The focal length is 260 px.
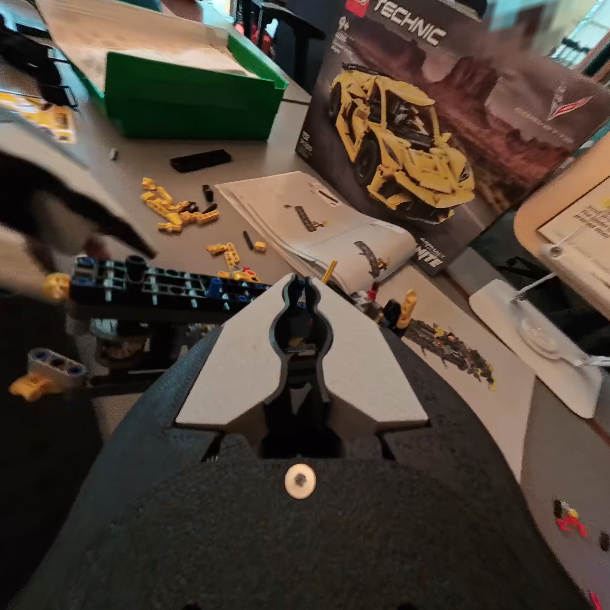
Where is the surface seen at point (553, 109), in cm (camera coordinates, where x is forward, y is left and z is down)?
(27.8, -27.0, -21.3)

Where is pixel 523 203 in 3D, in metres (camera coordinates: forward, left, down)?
(0.344, -0.293, -0.136)

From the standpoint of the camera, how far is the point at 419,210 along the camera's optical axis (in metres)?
0.41

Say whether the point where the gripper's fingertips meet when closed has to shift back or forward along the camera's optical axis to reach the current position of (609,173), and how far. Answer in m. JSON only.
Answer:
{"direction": "forward", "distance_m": 0.145}

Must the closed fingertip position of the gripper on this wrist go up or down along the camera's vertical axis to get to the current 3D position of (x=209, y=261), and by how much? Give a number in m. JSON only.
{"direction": "up", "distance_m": 0.036}

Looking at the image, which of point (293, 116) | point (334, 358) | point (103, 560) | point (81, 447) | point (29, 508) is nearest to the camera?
point (103, 560)

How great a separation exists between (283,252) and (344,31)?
1.179ft

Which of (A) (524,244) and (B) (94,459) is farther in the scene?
(A) (524,244)

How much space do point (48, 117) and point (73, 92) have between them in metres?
0.09

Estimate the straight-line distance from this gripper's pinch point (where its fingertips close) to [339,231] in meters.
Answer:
0.27

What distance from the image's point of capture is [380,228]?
40.6cm

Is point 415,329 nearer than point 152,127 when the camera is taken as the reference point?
Yes

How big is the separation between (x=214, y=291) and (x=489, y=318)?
0.46m

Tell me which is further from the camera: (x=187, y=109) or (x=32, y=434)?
(x=187, y=109)

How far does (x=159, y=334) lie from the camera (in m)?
0.13

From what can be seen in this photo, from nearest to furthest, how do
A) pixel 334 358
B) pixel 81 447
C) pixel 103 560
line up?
pixel 103 560 → pixel 334 358 → pixel 81 447

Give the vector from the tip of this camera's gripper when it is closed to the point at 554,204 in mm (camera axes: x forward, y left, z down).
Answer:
(172, -318, -112)

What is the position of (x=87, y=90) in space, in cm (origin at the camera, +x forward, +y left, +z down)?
(38.9, 33.0, -32.6)

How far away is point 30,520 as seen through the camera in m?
0.14

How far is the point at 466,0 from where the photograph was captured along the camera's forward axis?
1.34 m

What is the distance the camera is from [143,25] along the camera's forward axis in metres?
0.43

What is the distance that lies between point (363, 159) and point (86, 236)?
1.387 ft

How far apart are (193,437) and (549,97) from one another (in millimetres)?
445

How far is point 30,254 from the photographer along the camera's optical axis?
0.10 metres

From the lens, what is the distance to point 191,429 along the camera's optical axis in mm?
63

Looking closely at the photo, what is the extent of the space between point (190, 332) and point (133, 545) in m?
0.11

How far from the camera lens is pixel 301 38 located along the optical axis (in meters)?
0.90
